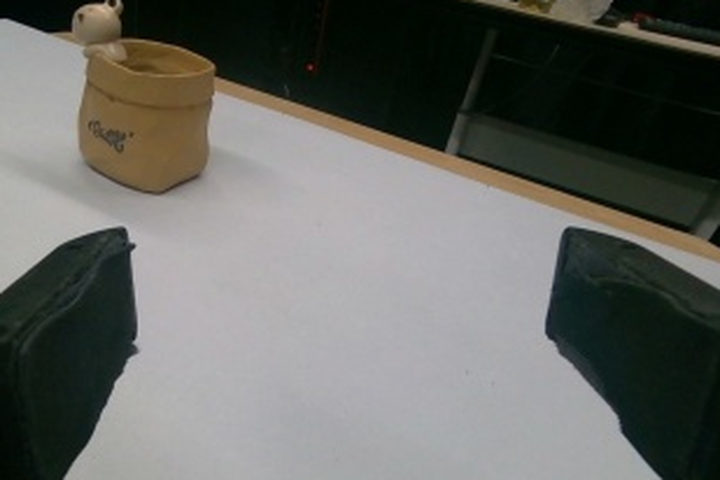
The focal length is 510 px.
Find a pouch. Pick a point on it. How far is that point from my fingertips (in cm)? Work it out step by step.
Where the fingertips would meet: at (339, 248), depth ≈ 11.2 cm
Pouch: at (145, 115), depth ≈ 29.3 cm
Ahead = object depth - fingertip depth = 29.3 - 11.2 = 18.1 cm
Right of the fingertips ≈ -9.8 cm
Down from the fingertips ≈ -6.6 cm
Total distance = sqrt(ahead^2 + right^2 + down^2) = sqrt(18.1^2 + (-9.8)^2 + (-6.6)^2) = 21.6 cm
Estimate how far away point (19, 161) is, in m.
0.329
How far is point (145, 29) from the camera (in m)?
1.468
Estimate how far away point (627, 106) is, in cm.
153.2
